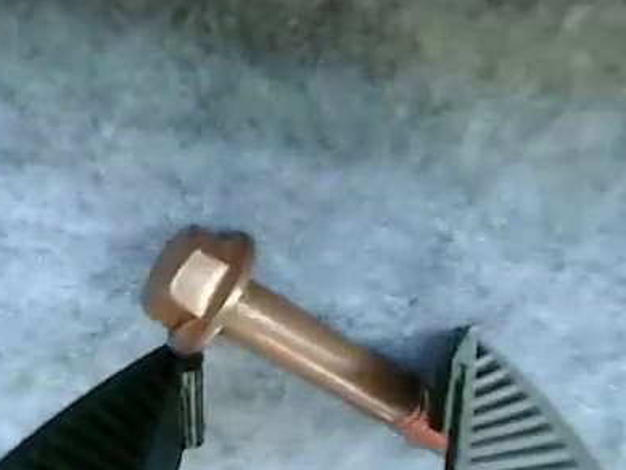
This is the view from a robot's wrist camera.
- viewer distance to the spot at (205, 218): 107 millimeters.
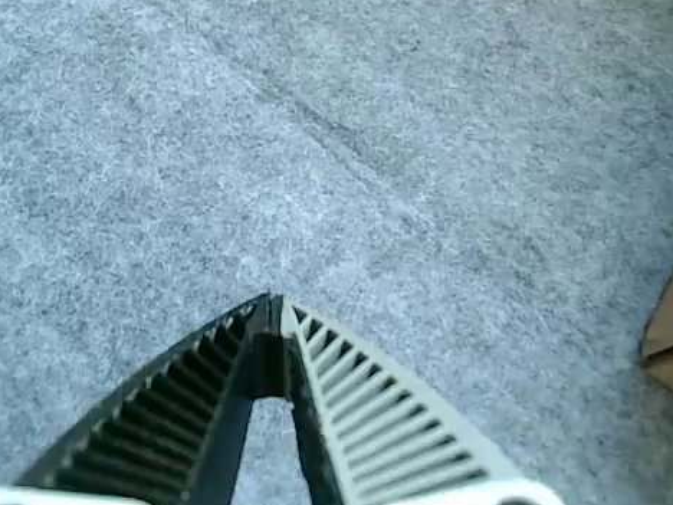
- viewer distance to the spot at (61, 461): 82 millimeters.
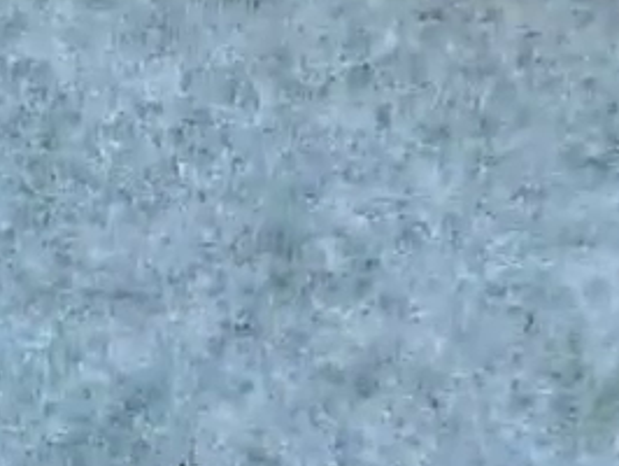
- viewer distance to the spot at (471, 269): 142 millimeters.
